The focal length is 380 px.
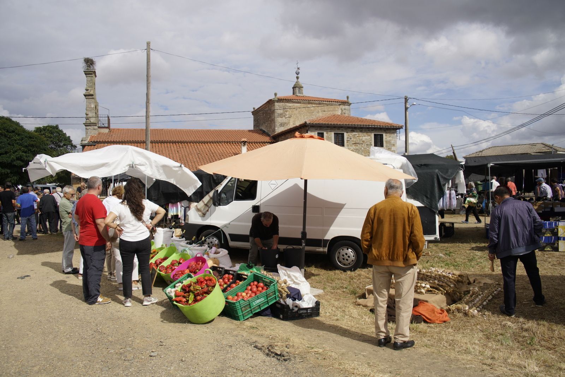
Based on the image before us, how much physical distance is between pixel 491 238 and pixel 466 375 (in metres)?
2.31

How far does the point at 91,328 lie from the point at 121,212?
144 cm

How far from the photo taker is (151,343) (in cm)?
407

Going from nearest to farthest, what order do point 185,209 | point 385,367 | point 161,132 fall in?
point 385,367, point 185,209, point 161,132

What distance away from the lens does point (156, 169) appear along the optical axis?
931 cm

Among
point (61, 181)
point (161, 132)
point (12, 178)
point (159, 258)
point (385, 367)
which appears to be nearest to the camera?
point (385, 367)

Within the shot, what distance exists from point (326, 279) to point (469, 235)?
717 centimetres

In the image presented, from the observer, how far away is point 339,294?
644 cm

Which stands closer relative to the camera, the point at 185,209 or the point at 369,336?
the point at 369,336

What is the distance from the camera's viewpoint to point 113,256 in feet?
22.1

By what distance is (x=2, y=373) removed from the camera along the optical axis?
3.38m

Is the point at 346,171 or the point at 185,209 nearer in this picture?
the point at 346,171

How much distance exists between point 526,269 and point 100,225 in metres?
5.96

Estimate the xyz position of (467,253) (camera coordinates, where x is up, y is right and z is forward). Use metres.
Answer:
(-1.63, 4.66, 9.52)

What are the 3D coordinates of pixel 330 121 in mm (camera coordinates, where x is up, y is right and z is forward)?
(5210, 3725, 29391)

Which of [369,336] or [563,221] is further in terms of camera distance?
[563,221]

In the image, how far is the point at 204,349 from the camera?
393 centimetres

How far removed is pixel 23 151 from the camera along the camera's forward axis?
134ft

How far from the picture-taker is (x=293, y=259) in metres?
6.88

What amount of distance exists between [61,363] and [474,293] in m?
5.50

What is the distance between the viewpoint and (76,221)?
19.8 ft

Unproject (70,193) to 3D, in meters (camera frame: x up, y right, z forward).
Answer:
(-0.11, -4.75, 8.44)

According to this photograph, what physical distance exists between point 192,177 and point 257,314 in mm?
5276
